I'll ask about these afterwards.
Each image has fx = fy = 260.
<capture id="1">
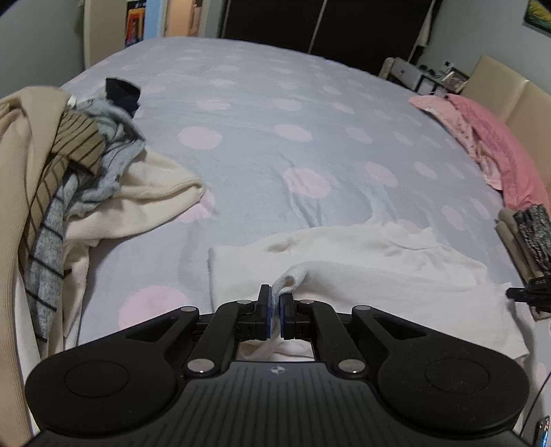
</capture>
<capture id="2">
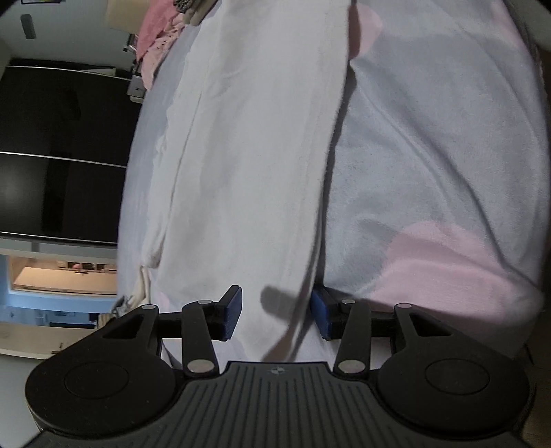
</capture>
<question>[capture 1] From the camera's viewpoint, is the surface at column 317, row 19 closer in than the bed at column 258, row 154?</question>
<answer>no</answer>
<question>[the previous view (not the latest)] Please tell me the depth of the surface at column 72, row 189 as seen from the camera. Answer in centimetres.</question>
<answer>roughly 16.0 centimeters</answer>
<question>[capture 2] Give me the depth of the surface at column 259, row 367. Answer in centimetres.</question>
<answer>roughly 6.2 centimeters</answer>
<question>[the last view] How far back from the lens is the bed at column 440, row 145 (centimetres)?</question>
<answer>roughly 9.2 centimeters</answer>
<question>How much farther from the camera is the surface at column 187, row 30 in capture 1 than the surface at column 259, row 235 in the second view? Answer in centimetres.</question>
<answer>185.6 centimeters</answer>
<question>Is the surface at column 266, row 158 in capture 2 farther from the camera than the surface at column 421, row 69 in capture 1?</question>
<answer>no</answer>
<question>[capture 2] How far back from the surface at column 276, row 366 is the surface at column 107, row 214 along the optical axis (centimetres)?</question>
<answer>roughly 177.0 centimeters</answer>
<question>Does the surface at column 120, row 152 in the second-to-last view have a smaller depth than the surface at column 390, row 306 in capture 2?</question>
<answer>no</answer>
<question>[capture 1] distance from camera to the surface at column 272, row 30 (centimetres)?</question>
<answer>roughly 144.4 centimeters</answer>
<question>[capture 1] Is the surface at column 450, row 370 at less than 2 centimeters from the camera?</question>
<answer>no</answer>
